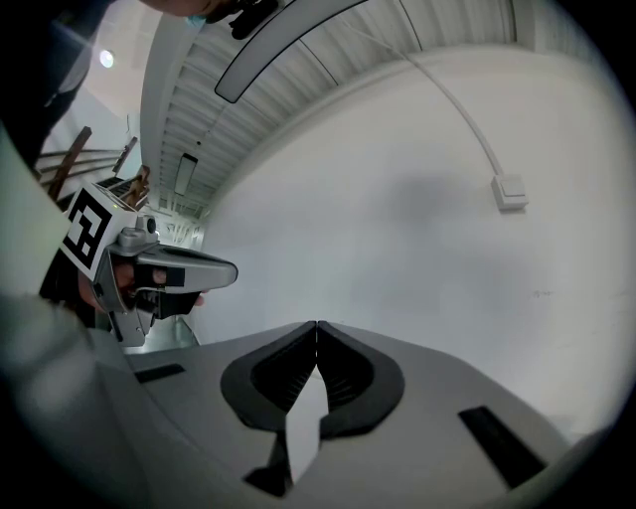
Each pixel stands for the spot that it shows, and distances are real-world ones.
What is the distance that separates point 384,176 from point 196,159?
80.20 inches

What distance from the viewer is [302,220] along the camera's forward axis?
0.689 metres

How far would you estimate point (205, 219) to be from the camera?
2.394 metres

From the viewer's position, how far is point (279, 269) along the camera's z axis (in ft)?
2.345

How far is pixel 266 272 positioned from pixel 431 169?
83.9 cm

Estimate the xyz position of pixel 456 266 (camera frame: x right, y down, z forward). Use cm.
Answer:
(34.9, 4.7, 30.5)

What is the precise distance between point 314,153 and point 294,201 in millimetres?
296

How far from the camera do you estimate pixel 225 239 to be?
4.413 feet

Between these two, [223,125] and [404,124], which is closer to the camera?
[404,124]

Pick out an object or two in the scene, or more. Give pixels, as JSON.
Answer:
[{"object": "wall switch", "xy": [512, 192]}]

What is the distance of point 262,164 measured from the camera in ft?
3.875

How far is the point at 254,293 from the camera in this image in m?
0.812

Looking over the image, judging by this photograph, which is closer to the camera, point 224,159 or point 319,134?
point 319,134

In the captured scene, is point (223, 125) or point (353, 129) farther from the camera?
point (223, 125)

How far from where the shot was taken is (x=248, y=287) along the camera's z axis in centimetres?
86.6

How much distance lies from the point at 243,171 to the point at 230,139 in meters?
0.488

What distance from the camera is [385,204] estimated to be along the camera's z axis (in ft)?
1.514

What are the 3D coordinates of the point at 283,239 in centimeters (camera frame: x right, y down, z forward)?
(-17.7, -4.8, 74.4)
